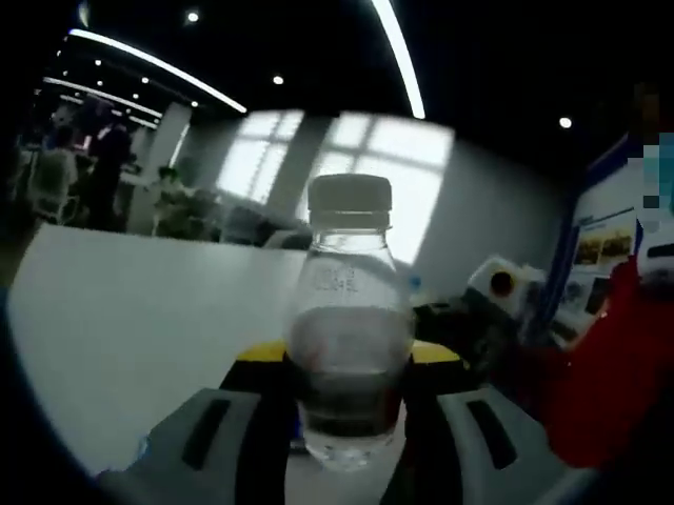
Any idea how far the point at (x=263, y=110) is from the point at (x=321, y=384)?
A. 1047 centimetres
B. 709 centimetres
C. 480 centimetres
C. 480 centimetres
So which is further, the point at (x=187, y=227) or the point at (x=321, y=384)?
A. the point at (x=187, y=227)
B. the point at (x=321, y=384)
A. the point at (x=187, y=227)
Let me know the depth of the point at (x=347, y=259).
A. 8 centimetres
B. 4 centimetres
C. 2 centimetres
A. 8 centimetres
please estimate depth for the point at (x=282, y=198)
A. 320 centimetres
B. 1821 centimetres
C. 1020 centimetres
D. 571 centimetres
A. 320 centimetres
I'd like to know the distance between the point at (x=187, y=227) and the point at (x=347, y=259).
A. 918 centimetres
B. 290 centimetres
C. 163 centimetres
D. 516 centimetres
B. 290 centimetres
